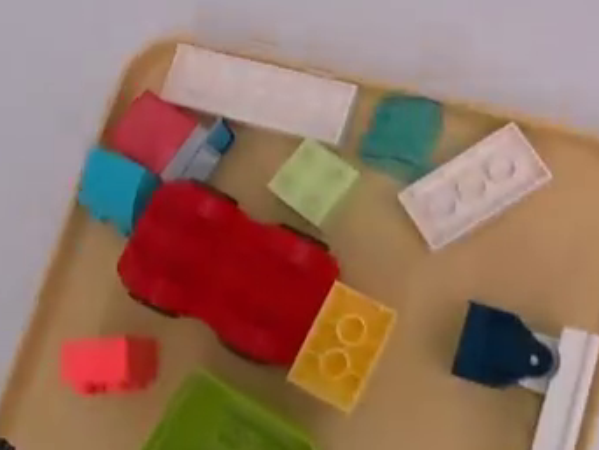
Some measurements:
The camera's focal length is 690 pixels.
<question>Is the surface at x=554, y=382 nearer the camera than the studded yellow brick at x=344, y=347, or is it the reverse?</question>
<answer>the surface at x=554, y=382</answer>
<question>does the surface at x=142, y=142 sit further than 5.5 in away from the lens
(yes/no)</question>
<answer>yes</answer>
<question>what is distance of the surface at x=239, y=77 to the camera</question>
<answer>341 mm</answer>
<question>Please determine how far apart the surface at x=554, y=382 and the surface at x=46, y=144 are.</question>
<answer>283 mm</answer>
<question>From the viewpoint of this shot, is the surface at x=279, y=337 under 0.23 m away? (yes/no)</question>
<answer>no</answer>
